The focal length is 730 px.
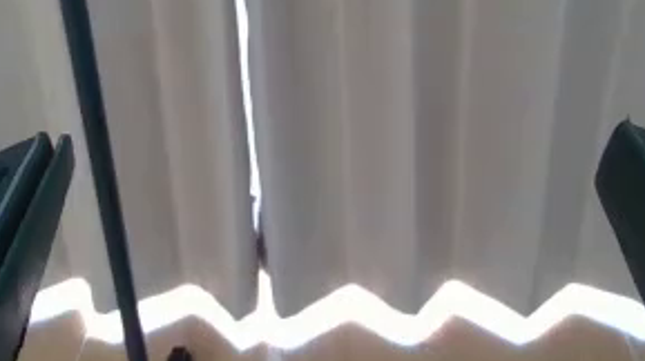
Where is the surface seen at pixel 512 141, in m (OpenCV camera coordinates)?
(0.240, -0.053, 0.973)

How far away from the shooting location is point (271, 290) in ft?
3.690

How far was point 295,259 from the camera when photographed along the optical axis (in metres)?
1.094

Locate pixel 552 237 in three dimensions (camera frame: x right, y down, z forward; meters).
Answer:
(0.314, 0.076, 1.049)

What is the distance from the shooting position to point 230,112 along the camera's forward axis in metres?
0.963

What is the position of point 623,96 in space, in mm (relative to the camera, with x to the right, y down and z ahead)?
(375, -107, 959)

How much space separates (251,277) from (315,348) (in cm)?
14.3

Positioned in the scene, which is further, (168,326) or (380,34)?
(168,326)

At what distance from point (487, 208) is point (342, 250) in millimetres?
220

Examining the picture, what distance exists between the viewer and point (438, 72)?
0.933 metres

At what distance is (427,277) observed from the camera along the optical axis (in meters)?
1.103

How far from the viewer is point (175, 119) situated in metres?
1.020

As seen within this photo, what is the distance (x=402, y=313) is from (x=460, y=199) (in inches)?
8.09

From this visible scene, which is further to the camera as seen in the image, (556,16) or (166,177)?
(166,177)

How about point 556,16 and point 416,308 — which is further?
point 416,308

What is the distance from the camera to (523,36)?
89.9cm

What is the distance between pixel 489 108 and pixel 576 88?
0.105 m

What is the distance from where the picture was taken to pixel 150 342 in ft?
3.690

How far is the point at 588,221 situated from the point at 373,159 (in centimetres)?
32.2

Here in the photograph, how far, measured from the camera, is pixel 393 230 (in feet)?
3.448

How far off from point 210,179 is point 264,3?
273 millimetres
